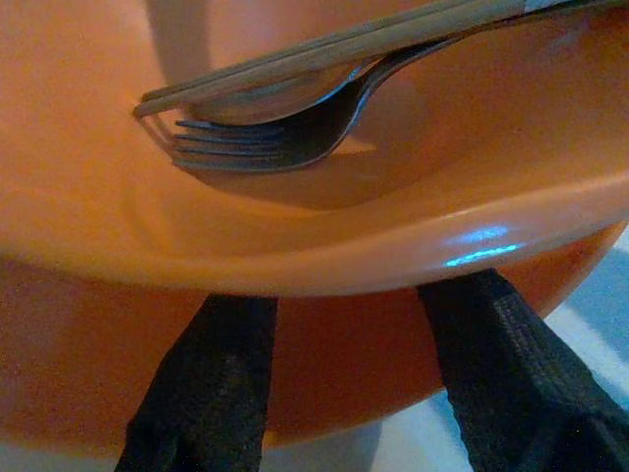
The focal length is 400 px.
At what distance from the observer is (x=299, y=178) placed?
0.12m

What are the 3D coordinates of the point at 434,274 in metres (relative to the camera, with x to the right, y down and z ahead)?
(0.015, 0.004, 0.050)

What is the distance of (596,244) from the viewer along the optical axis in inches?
3.25

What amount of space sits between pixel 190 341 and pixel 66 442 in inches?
1.40

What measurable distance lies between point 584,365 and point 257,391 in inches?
2.12

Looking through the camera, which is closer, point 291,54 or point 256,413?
point 256,413

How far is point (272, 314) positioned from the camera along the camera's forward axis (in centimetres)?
7.9

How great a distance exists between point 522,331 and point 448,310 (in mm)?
16

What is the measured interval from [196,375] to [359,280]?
32 mm

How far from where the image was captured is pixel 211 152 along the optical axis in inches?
4.94

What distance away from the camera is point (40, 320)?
0.314 ft

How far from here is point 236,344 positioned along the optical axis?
0.224ft

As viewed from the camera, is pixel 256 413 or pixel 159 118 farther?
pixel 159 118

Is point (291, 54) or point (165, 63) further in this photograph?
point (165, 63)

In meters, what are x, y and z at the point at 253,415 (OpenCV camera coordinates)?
(-0.011, 0.031, 0.071)

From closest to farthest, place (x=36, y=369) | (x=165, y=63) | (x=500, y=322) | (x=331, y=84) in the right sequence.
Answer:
(x=500, y=322), (x=36, y=369), (x=331, y=84), (x=165, y=63)

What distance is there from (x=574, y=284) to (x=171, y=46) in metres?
0.14

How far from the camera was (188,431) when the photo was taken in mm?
57

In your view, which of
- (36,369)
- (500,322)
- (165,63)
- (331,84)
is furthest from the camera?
(165,63)

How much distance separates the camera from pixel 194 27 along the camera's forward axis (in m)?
0.14

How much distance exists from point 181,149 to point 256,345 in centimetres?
7.7

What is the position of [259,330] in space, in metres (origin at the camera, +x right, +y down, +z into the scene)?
(-0.011, 0.016, 0.074)

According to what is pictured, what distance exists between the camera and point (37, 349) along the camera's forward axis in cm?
9.1
